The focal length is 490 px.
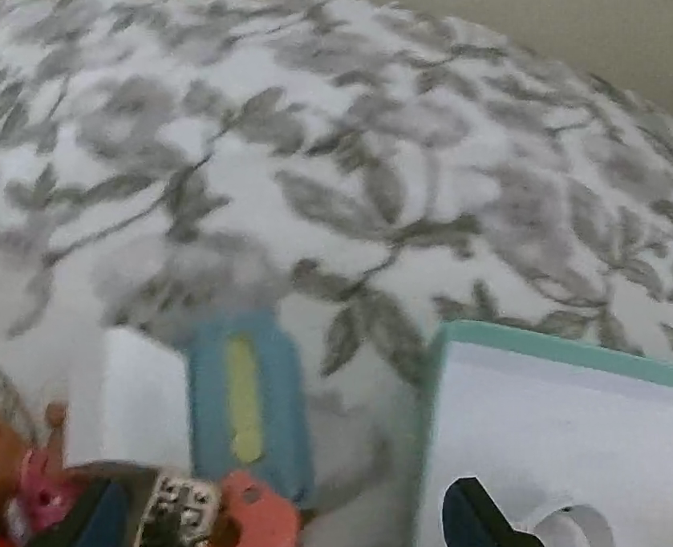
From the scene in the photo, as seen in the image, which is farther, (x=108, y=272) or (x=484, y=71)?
(x=484, y=71)

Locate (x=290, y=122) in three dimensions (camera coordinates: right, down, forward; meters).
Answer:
(-0.022, -0.080, 0.251)

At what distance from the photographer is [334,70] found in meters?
0.28

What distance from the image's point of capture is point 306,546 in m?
0.15

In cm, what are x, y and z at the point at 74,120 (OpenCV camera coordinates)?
(-14.1, -9.1, 23.8)

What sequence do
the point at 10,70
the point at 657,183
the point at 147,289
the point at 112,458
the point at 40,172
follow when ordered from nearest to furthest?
the point at 112,458, the point at 147,289, the point at 40,172, the point at 10,70, the point at 657,183

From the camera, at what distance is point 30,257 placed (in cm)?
19.0

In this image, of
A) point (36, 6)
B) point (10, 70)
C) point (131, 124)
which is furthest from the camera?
point (36, 6)

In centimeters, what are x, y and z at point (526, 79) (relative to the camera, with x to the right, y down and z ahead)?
(13.9, -14.5, 32.2)

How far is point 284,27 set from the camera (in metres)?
0.31

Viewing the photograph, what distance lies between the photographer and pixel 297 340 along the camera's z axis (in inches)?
7.40

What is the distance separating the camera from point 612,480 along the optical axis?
6.82 inches

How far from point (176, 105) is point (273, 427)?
0.19m

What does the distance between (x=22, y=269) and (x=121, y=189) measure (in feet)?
0.20

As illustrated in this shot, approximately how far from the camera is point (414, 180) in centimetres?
24.0

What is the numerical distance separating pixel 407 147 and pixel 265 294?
4.51 inches

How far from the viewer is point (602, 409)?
0.19m

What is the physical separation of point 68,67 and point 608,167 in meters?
0.35

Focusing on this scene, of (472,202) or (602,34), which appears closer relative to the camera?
(472,202)

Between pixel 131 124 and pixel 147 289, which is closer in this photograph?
pixel 147 289

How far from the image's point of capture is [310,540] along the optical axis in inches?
5.87

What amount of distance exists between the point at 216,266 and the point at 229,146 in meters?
0.07

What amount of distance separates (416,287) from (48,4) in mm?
373
